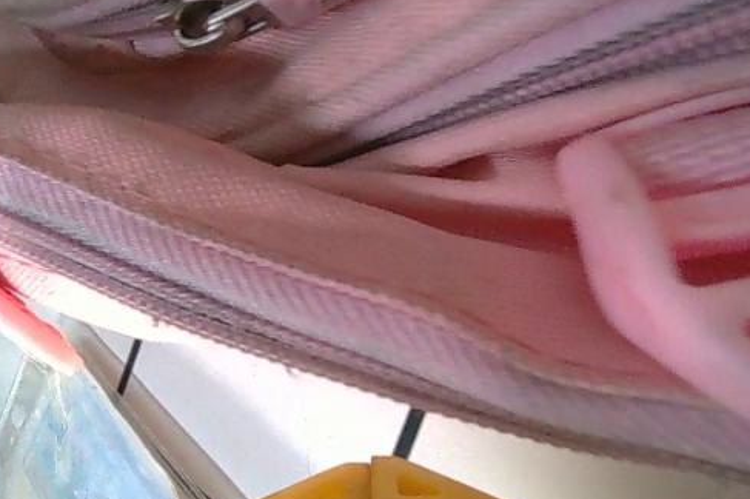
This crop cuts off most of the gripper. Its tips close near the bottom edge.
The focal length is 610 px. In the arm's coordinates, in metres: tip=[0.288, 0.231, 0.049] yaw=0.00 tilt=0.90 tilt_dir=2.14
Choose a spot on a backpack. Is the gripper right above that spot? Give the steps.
Backpack: at (487, 159)
Where the gripper would land: (472, 477)
Gap right in the picture: about 0.025 m
Gap up in the picture: about 0.047 m
Picture right, in the arm's axes = (cos(yaw), sin(yaw)) = (cos(0.00), sin(0.00)) = (1.000, 0.000)
Picture up, in the arm's axes = (-sin(yaw), cos(yaw)) = (0.000, 1.000)
Move = gap right * picture right + gap up * picture up = 0.025 * (1.000, 0.000) + 0.047 * (0.000, 1.000) = (0.025, 0.047) m
Goal = tip + move = (0.288, 0.231) + (0.025, 0.047) = (0.313, 0.278) m
Distance to move = sqrt(0.025^2 + 0.047^2) = 0.053 m
Lined up (within 0.02 m)? 0.053 >= 0.02, so no
